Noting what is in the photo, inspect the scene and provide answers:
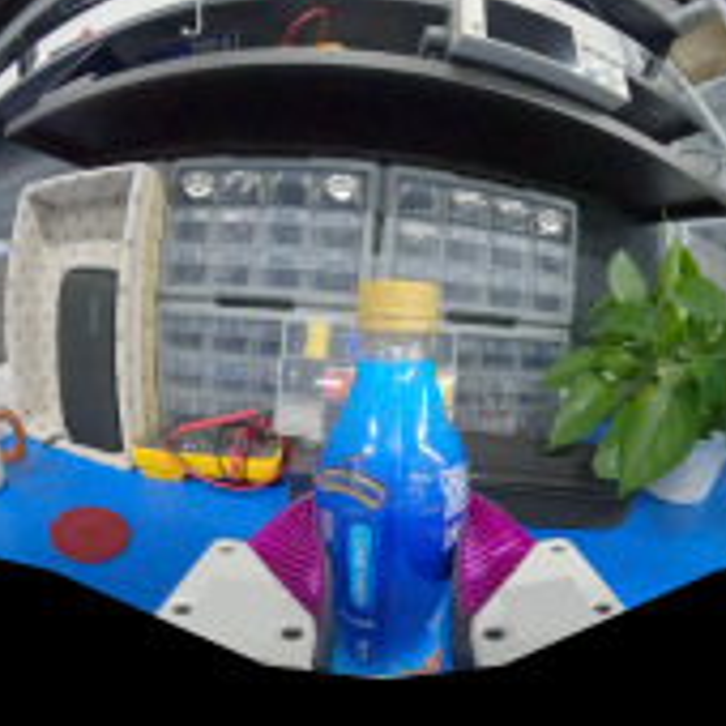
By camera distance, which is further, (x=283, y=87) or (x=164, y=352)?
(x=164, y=352)

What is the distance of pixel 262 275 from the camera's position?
42.8cm

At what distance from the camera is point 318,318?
40.5 centimetres

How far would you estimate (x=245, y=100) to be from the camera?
1.092 ft

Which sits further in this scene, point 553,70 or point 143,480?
point 143,480

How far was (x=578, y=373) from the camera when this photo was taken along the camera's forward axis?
1.175ft

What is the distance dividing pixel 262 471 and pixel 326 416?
9.1 cm

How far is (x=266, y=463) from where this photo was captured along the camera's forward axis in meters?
0.371

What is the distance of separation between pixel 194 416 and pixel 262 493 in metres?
0.153

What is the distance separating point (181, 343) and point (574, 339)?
651mm

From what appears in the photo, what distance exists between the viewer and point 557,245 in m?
0.434

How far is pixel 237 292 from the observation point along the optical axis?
43.0 centimetres

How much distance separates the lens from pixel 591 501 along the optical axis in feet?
0.963

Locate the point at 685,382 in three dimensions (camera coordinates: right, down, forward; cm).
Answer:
(26.6, 2.2, 22.1)

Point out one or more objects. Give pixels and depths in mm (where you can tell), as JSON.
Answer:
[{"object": "blue table", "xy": [79, 570]}, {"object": "bottle", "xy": [390, 497], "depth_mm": 96}, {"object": "leafy plant", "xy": [698, 369], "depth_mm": 200}]

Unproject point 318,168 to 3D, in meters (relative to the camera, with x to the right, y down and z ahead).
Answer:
(-0.057, -0.231, 0.403)

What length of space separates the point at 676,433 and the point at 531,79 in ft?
1.193

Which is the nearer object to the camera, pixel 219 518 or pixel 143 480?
pixel 219 518
